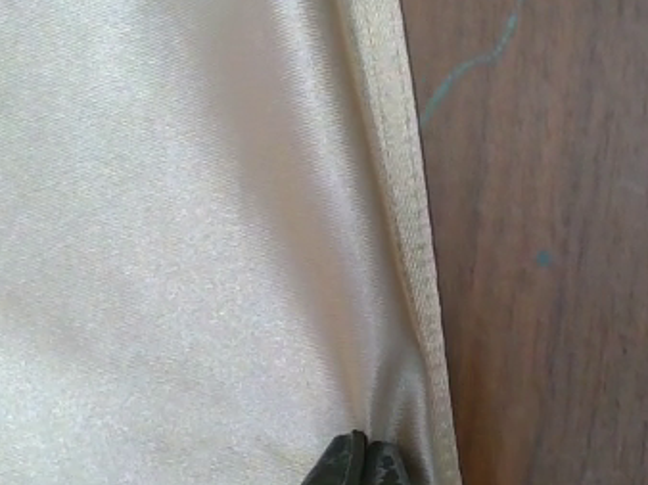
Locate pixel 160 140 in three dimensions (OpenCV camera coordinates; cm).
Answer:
(-3.1, -1.9, 15.3)

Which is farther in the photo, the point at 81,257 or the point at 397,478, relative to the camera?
the point at 81,257

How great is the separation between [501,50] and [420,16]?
0.055 ft

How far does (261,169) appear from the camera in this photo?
148 mm

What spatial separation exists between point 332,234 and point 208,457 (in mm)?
53

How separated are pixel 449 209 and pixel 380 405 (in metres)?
0.041

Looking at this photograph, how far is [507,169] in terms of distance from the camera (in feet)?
0.472

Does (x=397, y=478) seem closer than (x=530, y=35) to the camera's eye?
Yes

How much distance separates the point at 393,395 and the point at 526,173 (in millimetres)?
50

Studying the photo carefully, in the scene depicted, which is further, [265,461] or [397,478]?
[265,461]

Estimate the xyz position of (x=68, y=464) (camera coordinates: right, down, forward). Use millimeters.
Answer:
(-54, 47, 159)

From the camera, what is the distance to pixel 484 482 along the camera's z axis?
0.145 metres

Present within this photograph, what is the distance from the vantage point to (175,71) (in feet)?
0.498

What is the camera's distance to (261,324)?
0.150 metres

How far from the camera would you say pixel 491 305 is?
145 millimetres

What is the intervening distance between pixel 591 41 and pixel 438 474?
3.51 inches

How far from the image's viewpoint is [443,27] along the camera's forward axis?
0.146 metres

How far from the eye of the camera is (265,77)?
0.485 ft

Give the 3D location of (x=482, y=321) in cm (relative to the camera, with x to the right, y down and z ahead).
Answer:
(3.1, 1.5, 14.5)

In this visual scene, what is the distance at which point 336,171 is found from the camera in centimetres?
14.6
